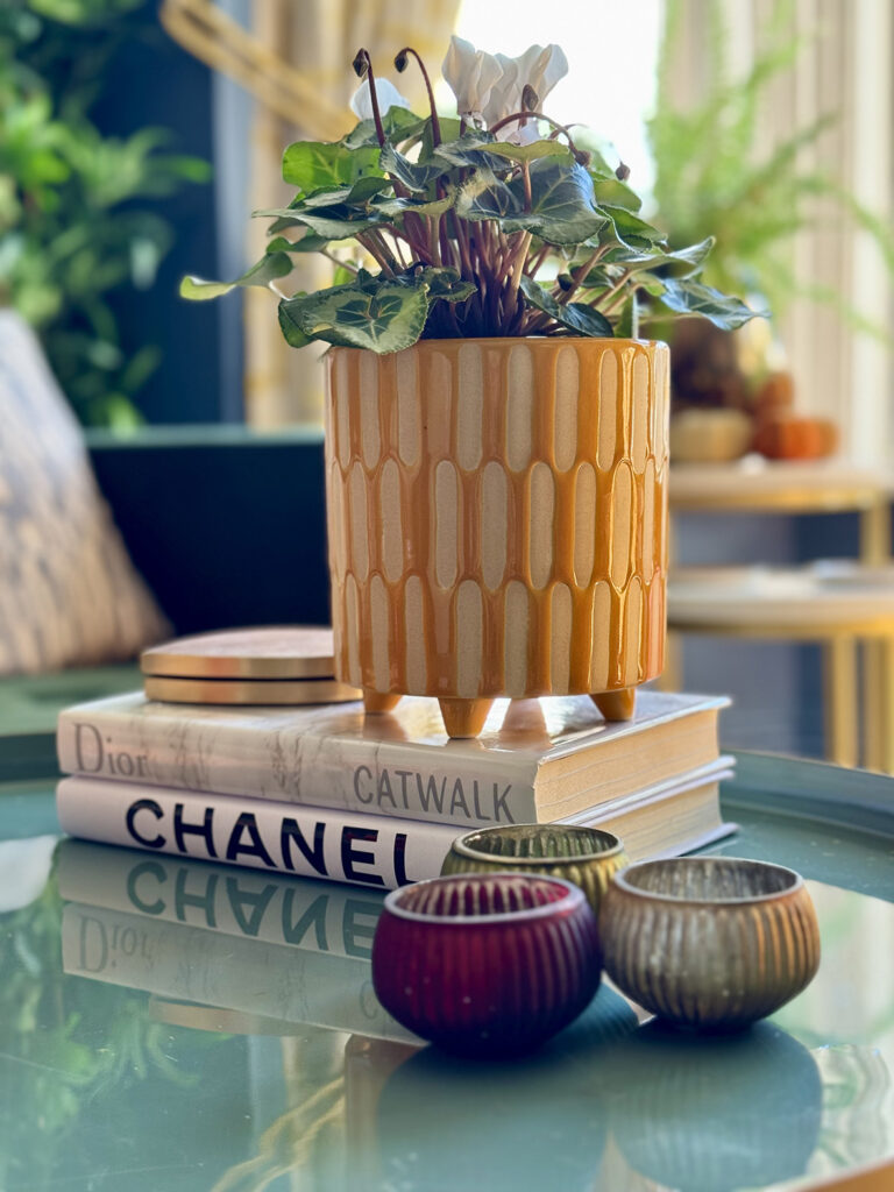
Question: does the white book at pixel (x=356, y=835) exceed 2000 mm in distance from the camera
Answer: nope

Question: Now find how far the white book at pixel (x=356, y=835) is from the mustard ceramic planter at pixel (x=497, y=519). Use mm.
Answer: 171

Question: Camera distance of the dior catwalk book at pixel (x=396, y=753)? Use mm.
Answer: 1051

Question: So how far away from us is the gold ribbed votive holder at pixel (x=709, y=938) in this picture? Use mm.
Answer: 843

Question: depth of the decorative bowl at pixel (x=487, y=960)
Use mm.
Answer: 831

Question: Is distance camera to the mustard ceramic planter smaller than 690 mm?
Answer: nope

Question: Please report the distance between the lens and pixel (x=101, y=878). Use mm.
Answer: 1127

